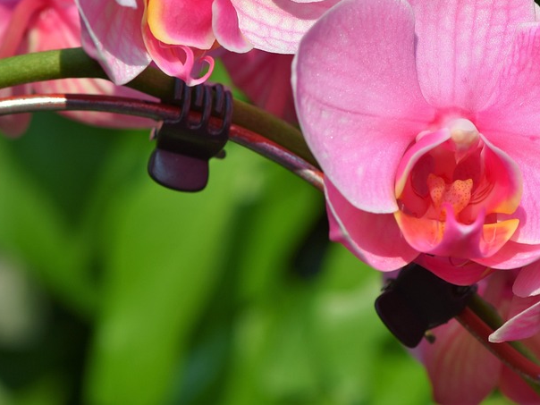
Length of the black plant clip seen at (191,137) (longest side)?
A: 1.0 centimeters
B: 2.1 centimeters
B
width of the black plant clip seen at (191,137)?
1.3 centimeters.
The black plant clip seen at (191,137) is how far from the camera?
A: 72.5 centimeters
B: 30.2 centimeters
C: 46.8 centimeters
B
